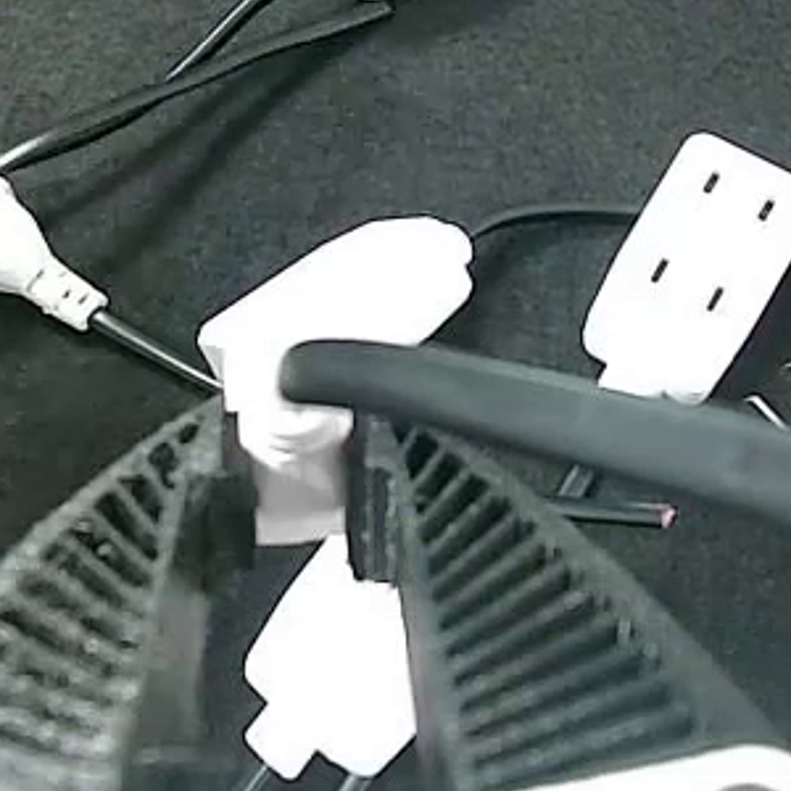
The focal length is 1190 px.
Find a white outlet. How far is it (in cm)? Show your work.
Position in the image: (721, 230)
Edges: (627, 236), (760, 313)
Apparent size = √((760 - 627)² + (313 - 236)²) = 154 px
Actual size ≈ 2.9 cm
Depth = focal length · actual size / apparent size = 1190 · 2.9 / 154 = 22.4 cm
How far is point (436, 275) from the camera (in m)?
0.235
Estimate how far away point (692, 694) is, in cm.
9.1
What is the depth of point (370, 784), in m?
0.210
